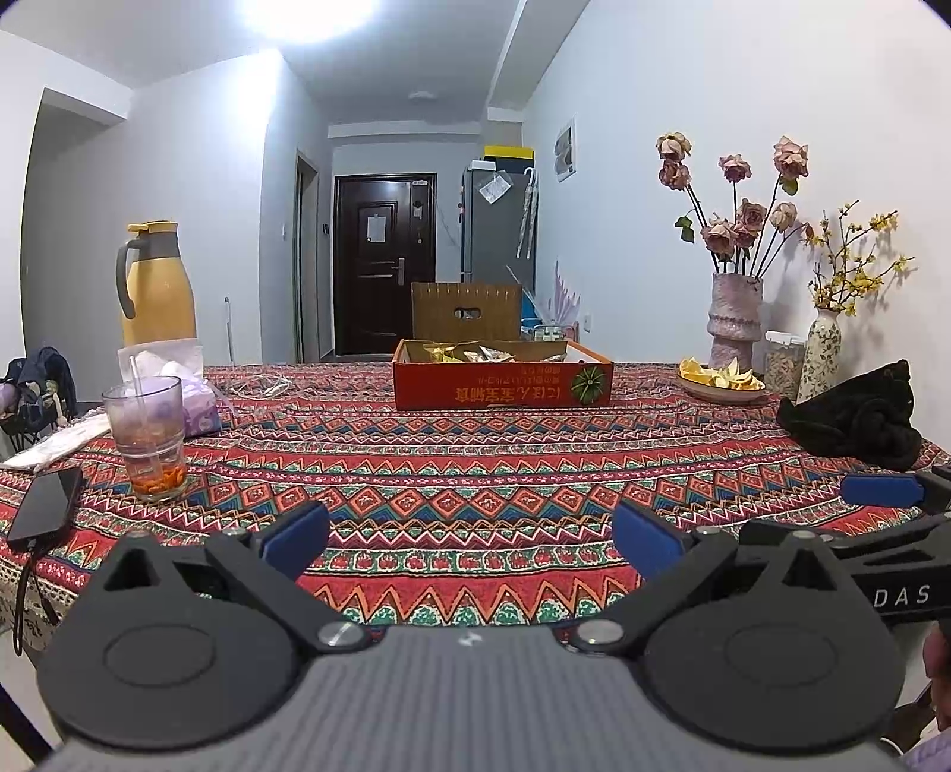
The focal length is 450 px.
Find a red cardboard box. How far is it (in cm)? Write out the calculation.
Pixel: (424, 384)
Edge pixels: (393, 375), (612, 375)
Span in the image = 612 - 393 = 219 px
Physical span: about 32.0 cm
Depth = focal length * physical span / span in the image = 450 * 32.0 / 219 = 65.8 cm
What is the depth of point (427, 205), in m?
4.687
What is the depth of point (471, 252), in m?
3.234
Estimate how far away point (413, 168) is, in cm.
454.1
